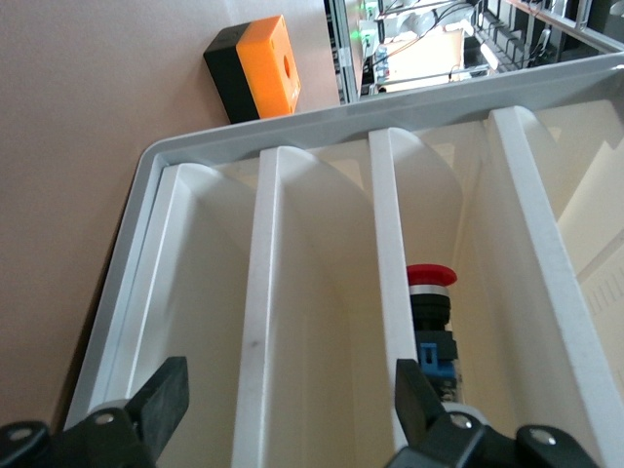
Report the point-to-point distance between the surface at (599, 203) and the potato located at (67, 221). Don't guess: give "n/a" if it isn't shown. n/a
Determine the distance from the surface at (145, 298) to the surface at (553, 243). 0.197 m
